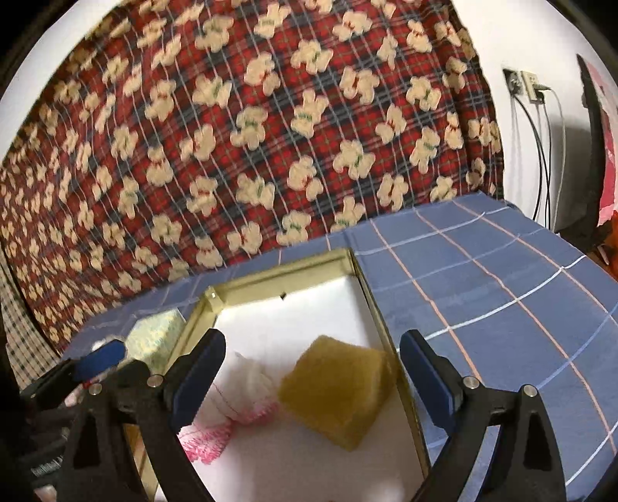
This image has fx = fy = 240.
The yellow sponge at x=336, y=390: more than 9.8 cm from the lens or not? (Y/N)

Y

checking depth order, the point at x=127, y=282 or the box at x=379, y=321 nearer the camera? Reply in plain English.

That would be the box at x=379, y=321.

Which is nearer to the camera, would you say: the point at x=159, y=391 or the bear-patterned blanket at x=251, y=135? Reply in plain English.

It looks like the point at x=159, y=391 is nearer.

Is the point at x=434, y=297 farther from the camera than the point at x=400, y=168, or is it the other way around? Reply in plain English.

The point at x=400, y=168 is more distant.

